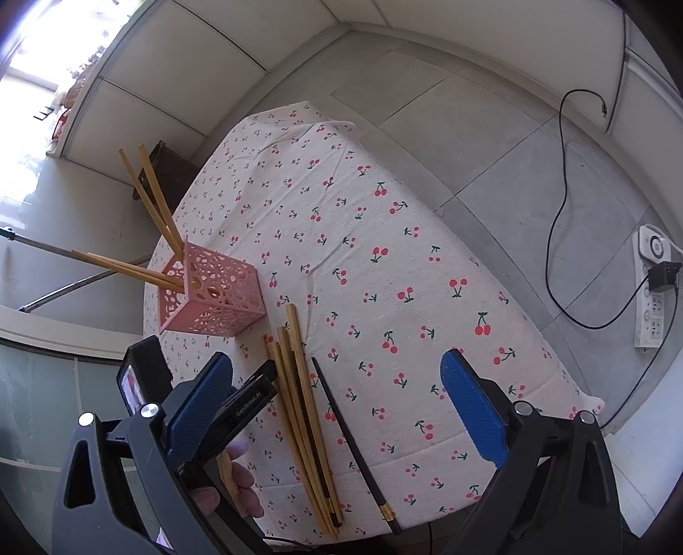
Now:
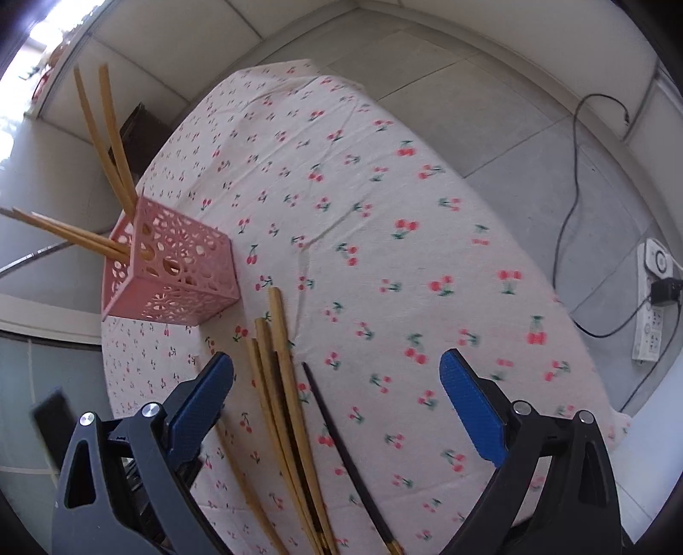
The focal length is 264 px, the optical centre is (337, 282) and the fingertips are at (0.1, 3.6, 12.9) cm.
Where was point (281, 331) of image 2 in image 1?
[297, 336]
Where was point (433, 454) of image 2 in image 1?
[409, 424]
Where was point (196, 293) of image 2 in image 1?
[232, 310]
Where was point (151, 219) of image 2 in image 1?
[194, 258]
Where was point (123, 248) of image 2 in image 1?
[172, 280]
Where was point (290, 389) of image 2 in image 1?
[304, 378]
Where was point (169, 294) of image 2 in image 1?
[212, 312]
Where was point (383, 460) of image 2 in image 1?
[372, 429]
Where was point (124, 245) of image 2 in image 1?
[172, 277]
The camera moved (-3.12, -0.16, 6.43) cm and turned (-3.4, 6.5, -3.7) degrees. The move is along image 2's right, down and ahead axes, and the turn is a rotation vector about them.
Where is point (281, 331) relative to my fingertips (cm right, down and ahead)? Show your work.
Same point in image 1: (297, 336)
Lens distortion: small
With the camera's turn undone = (297, 336) rotated by (3.4, -6.5, 3.7) degrees = (263, 317)
Disparity in x = 263 - 281 = -18 px
Pixels from centre = 263 - 337 = -74 px
Depth = (focal length * move right - pixels from centre * move ahead) / disparity = (264 * (-3.12) - (-74) * 6.43) / (-18) = (-823.68 - (-475.82)) / (-18) = -347.86 / (-18) = 19.3 cm
Right of the camera = (x - centre x) * depth / focal length = (281 - 337) * 19.3 / 264 = -4.1 cm
Down from the camera = (y - centre y) * depth / focal length = (331 - 282) * 19.3 / 264 = 3.6 cm
From the fingertips = (right, down, depth) - fingertips = (-4.1, 3.6, 19.3) - (0.1, 3.6, 12.9) = (-4.2, 0.0, 6.4) cm
Between the fingers? no
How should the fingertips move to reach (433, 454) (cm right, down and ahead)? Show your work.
Same point in image 1: (409, 424)
Lens distortion: too large to triangulate
Depth ~ 13.0 cm
Right of the camera ~ 6.0 cm
Down from the camera ~ 10.7 cm
From the fingertips = (right, down, depth) - fingertips = (6.0, 10.7, 13.0) - (0.1, 3.6, 12.9) = (5.9, 7.1, 0.1) cm
Between the fingers? no
